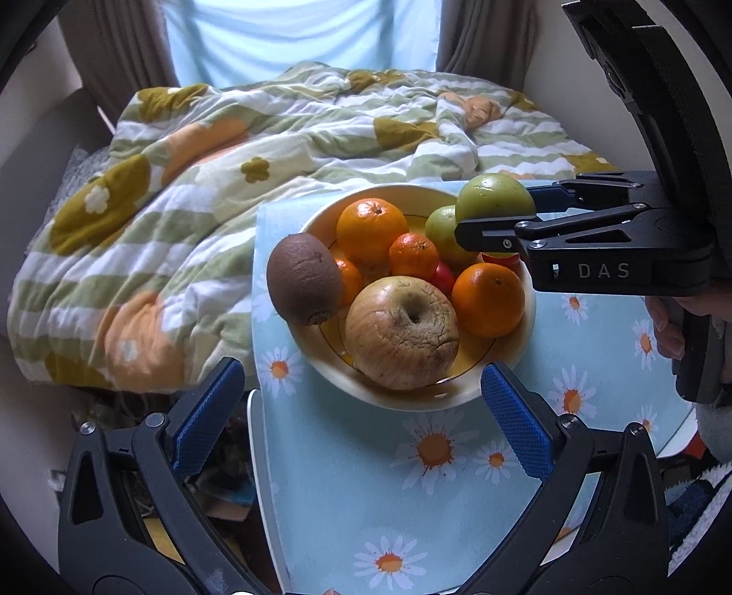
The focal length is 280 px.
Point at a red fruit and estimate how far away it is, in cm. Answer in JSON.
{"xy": [442, 277], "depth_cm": 20.2}
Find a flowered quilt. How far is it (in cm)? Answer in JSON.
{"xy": [206, 183], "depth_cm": 51.6}
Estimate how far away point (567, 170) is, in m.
0.541
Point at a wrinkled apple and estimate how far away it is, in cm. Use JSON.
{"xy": [403, 332], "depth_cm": 14.6}
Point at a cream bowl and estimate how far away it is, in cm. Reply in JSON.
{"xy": [389, 399], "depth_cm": 15.8}
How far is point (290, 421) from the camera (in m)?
0.181
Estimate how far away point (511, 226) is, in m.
0.128
